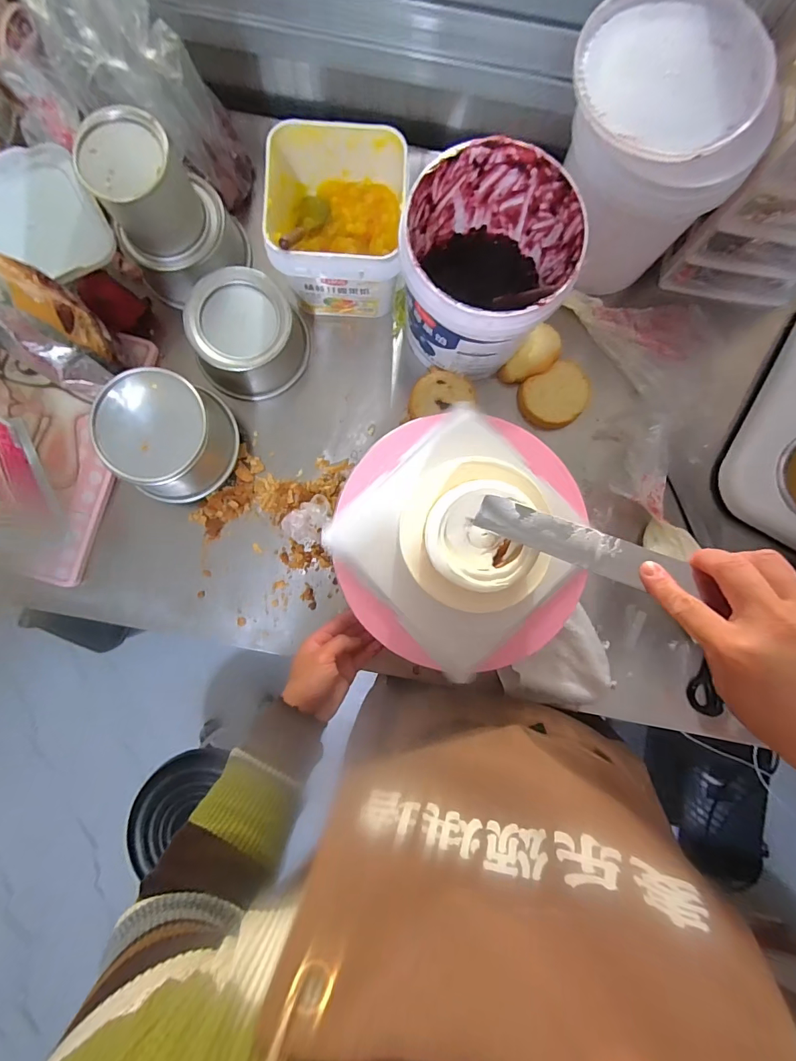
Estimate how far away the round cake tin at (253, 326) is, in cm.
59.5
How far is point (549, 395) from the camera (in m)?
0.600
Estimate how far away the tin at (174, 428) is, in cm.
55.2
